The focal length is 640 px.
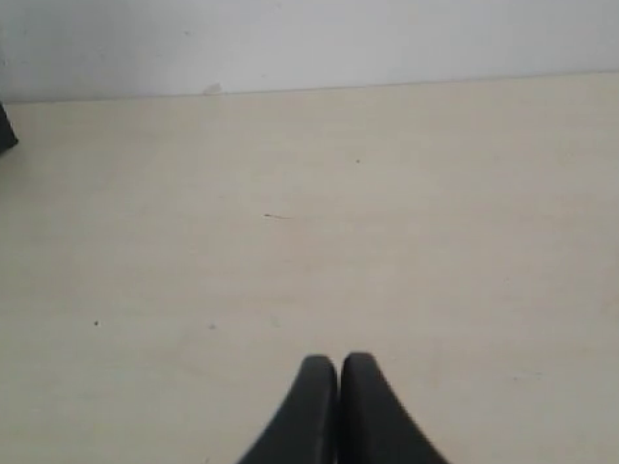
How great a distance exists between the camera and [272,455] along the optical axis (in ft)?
0.269

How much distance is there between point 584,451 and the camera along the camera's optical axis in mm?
296

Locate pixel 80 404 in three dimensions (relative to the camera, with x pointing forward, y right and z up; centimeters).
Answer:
(36.3, -12.5, -9.4)

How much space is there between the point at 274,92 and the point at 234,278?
31.4cm

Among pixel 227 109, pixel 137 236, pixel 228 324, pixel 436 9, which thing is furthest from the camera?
pixel 227 109

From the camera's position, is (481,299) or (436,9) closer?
(481,299)

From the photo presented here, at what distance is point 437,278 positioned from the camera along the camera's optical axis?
1.341ft

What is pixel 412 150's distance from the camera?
0.551 m

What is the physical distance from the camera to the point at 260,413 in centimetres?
34.0

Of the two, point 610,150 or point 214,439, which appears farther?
point 610,150

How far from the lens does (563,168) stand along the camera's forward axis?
1.629 ft

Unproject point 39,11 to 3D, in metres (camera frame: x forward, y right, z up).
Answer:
(0.677, -0.273, 0.224)

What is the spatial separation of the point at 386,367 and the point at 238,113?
0.379 meters

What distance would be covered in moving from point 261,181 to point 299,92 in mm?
183

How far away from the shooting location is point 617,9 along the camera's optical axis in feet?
1.939

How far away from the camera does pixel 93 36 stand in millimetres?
685

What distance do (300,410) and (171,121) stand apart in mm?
602

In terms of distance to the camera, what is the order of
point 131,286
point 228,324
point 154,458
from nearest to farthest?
point 154,458 → point 228,324 → point 131,286

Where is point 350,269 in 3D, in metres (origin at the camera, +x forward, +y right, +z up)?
(0.427, 0.027, -0.025)

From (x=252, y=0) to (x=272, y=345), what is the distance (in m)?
0.390

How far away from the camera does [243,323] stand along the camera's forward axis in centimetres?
39.9

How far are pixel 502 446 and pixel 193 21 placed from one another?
51.6cm

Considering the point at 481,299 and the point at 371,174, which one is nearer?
the point at 481,299
